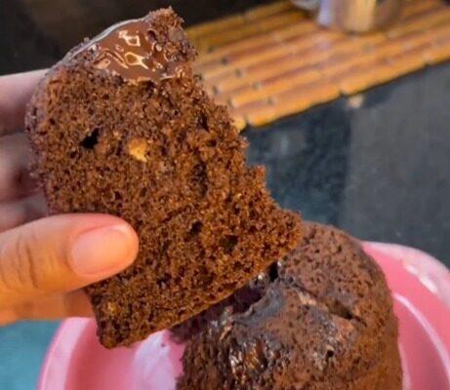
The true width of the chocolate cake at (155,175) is 0.04 m.
